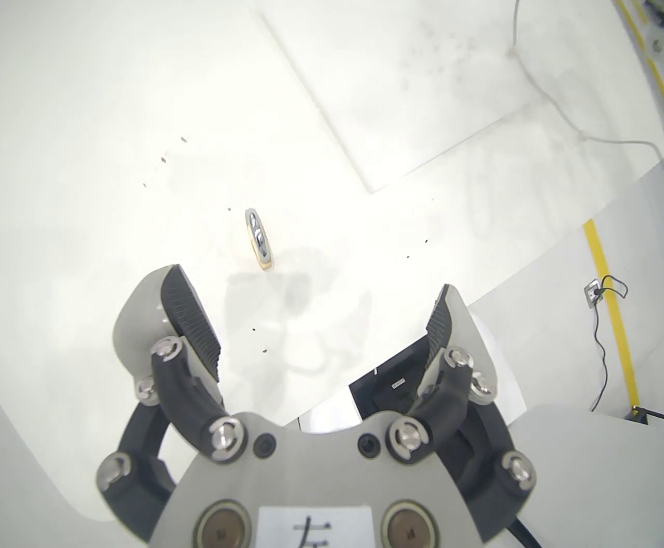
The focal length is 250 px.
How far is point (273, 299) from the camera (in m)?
0.219
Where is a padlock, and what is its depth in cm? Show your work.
Location: (260, 238)
Endpoints: (248, 208), (268, 269)
Size in pixels = √((268 - 248)² + (269 - 208)²) = 64 px
Physical size ≈ 5.3 cm
Distance from the camera = focal length · physical size / size in pixels = 250 · 5.3 / 64 = 20.7 cm
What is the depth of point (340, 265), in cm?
23.2
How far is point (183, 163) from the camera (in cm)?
19.9
